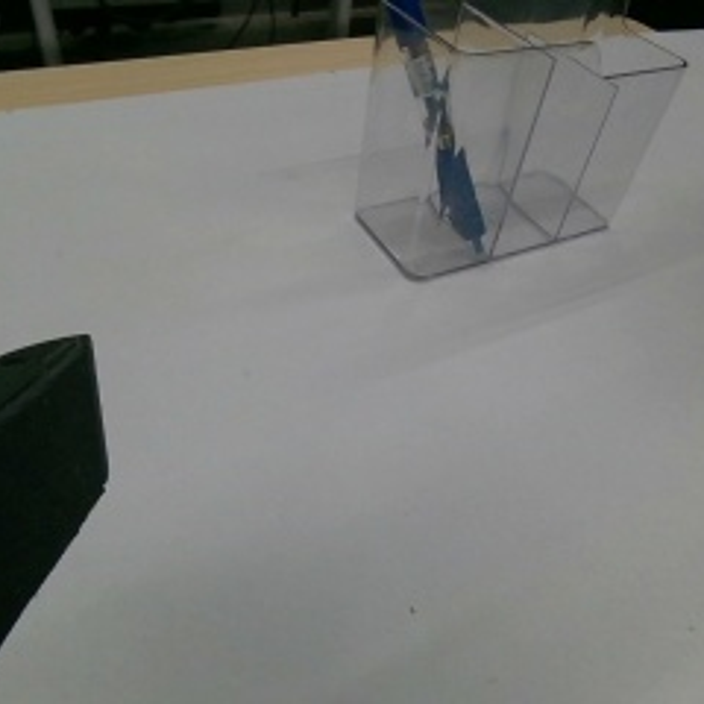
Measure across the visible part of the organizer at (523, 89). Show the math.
True size ~ 13.1 cm
Edge pixels: (365, 139), (649, 139)
Size in pixels = 649 - 365 = 284 px
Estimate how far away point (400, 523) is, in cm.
20.3
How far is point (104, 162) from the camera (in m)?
0.323
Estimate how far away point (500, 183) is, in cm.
26.7
